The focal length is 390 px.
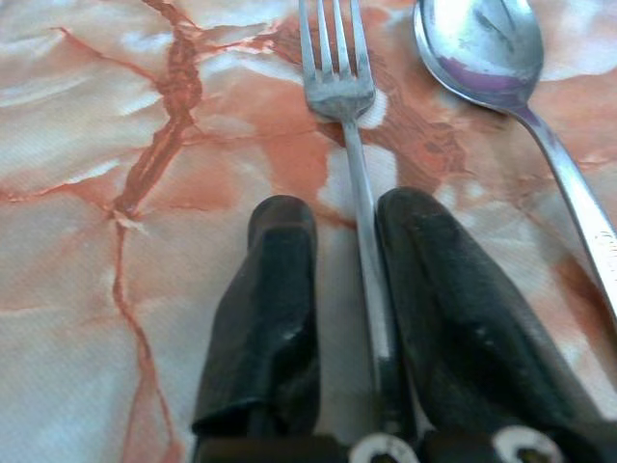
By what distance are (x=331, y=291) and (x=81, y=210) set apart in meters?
0.081

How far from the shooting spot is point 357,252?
0.103m

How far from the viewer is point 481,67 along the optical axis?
12.4 cm

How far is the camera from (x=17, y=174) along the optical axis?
0.427ft

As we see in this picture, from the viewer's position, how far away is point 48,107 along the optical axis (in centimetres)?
14.7

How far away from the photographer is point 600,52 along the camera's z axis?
0.131 m

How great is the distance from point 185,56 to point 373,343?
13.3 cm

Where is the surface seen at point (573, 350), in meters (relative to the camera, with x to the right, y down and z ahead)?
(0.058, 0.026, 0.084)

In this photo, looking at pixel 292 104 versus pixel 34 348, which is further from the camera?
pixel 292 104

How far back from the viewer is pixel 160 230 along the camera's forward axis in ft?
0.365

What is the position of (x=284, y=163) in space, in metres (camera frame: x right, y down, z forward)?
(-0.007, -0.020, 0.120)

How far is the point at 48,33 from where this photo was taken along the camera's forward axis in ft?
0.568

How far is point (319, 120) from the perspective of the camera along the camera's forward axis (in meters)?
0.129

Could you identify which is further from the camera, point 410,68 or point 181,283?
point 410,68

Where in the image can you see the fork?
(340, 87)

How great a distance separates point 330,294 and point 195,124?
78 mm

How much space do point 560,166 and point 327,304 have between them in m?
0.073
